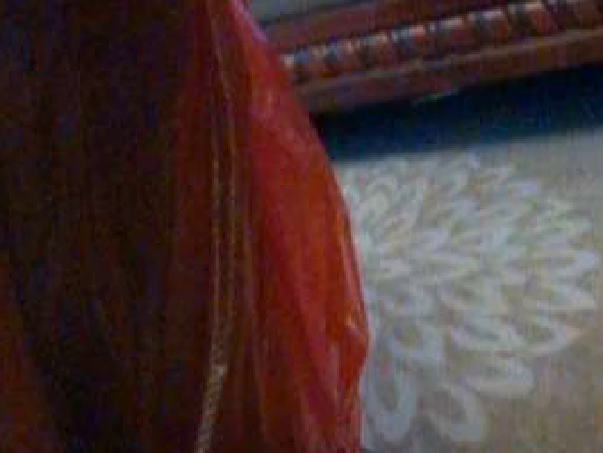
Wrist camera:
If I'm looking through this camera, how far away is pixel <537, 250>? 0.508 m
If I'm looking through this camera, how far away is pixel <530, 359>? 0.413 m
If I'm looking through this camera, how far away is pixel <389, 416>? 0.409 m
